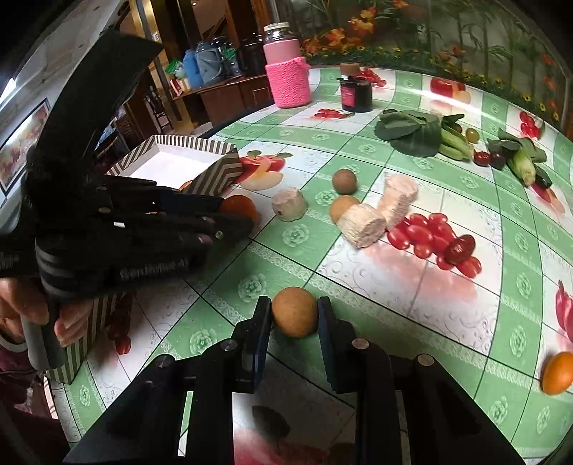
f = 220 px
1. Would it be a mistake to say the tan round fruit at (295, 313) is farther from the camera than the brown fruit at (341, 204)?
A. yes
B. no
A
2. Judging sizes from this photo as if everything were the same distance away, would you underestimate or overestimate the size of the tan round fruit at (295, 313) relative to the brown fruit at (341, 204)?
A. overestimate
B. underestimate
A
